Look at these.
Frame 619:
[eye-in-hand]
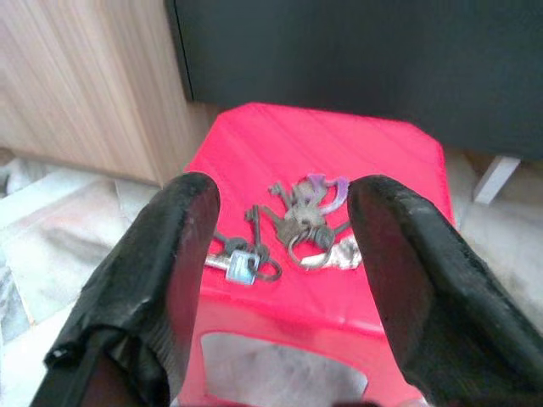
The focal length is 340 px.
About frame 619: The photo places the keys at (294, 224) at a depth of 28.6 cm.
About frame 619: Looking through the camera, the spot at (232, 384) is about 64.0 cm away.
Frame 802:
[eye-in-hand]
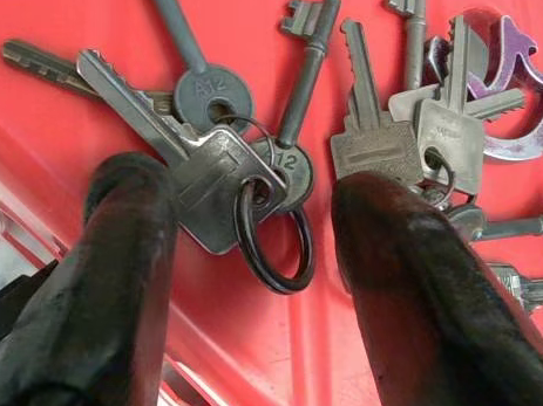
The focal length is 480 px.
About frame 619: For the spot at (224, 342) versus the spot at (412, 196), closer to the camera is the spot at (412, 196).
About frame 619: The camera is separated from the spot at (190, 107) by 87.7 cm.
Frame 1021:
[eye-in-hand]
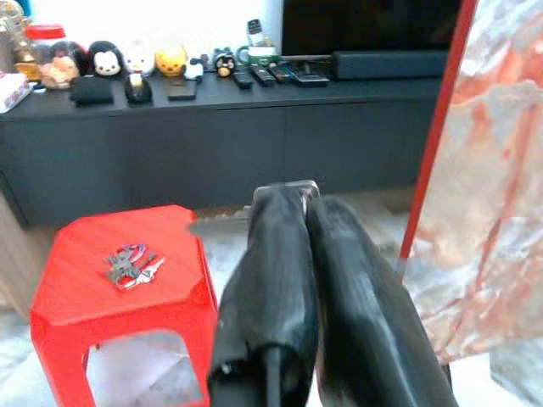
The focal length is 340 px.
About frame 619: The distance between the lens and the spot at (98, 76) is 65.6 cm.
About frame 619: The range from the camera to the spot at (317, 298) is 25.4 cm.
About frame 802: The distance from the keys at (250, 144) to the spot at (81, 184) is 4.0 cm.
